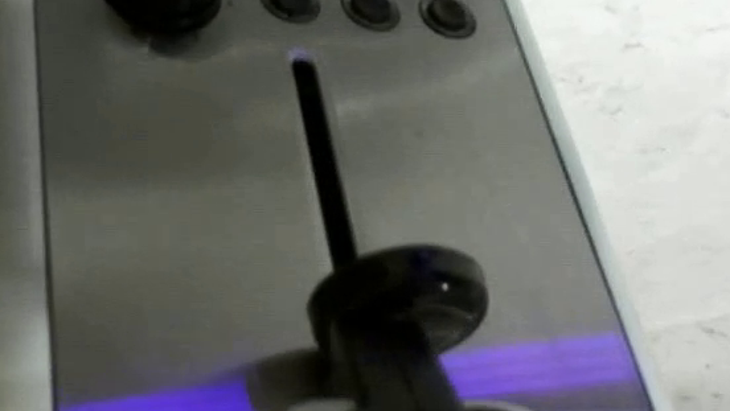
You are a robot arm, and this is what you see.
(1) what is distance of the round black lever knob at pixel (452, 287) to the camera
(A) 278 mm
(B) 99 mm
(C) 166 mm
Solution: C
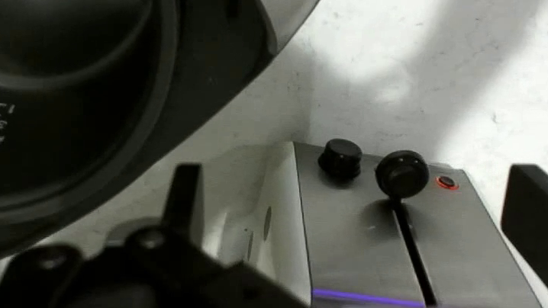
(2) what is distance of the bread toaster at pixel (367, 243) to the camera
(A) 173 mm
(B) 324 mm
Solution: B
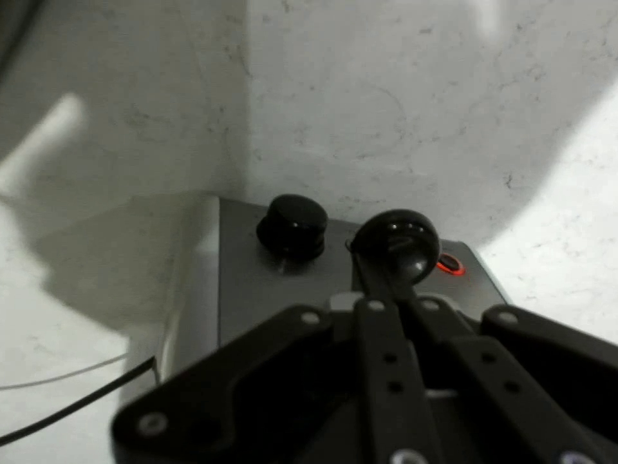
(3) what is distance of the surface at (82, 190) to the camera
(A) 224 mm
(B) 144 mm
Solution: A
